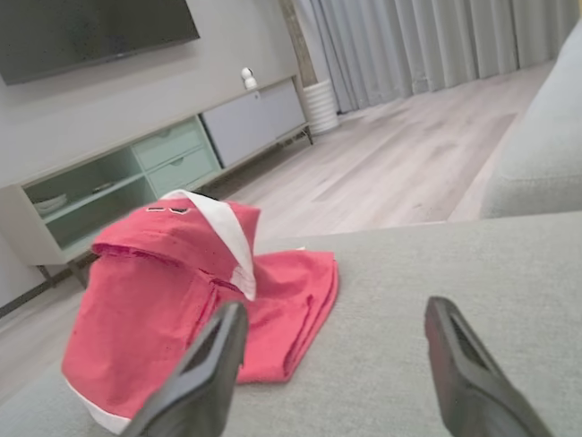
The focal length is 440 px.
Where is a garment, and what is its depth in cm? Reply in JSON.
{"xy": [175, 266], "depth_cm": 34.8}
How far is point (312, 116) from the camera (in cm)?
337.5
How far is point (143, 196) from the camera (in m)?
2.20
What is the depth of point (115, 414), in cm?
28.3
